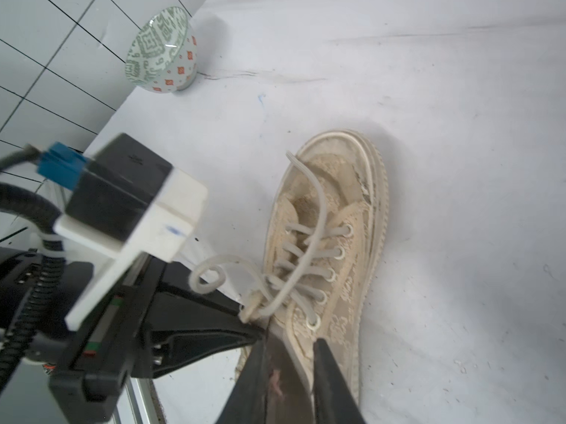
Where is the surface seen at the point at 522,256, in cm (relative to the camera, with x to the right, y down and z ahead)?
(16.6, 2.9, 16.9)

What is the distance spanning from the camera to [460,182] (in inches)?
7.73

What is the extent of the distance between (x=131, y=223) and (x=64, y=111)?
502 millimetres

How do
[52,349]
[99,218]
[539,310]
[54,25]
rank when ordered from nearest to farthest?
[99,218], [52,349], [539,310], [54,25]

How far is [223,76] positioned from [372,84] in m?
0.21

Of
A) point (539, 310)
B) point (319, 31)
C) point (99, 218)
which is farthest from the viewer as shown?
point (319, 31)

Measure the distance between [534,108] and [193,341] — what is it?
0.30 metres

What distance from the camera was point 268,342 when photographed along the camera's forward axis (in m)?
0.17

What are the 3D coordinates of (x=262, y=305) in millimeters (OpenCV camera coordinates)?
(-13, 58, 165)

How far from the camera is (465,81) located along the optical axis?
0.701 feet

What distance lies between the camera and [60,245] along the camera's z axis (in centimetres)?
12.3

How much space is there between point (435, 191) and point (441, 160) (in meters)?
0.03

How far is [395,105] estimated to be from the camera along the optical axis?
0.768 ft

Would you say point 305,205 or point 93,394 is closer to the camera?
point 93,394

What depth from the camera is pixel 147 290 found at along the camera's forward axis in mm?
148

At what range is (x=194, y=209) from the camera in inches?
4.46

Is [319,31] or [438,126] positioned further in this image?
[319,31]

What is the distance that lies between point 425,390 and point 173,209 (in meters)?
0.20

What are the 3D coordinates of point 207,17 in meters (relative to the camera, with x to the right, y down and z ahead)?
(-0.122, -0.293, 0.406)

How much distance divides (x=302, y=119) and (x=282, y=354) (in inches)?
8.48

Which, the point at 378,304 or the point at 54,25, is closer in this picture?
the point at 378,304

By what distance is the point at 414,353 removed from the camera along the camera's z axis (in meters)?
0.18

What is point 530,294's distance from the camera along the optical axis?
163 millimetres
